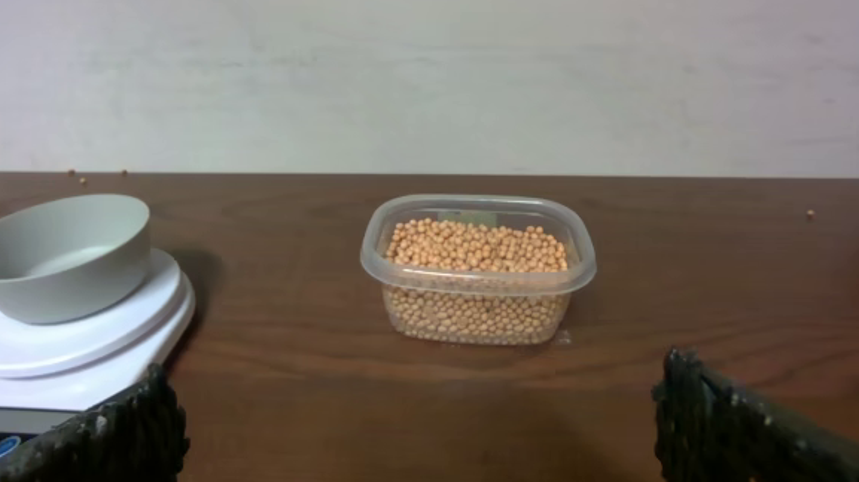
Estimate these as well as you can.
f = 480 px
**On which side of the gripper does the bowl @ (x=60, y=274) appear in the picture, right or left?**
left

**are your jaws left of the white scale @ (x=17, y=368)? Reply YES or NO.**
NO

**Given the bowl @ (x=60, y=274), is the white scale @ (x=17, y=368) down or up from it in the picture?**
down

**Does a forward move of 10 cm take the gripper's fingertips past the bowl @ (x=60, y=274)? Reply YES or NO.**
NO

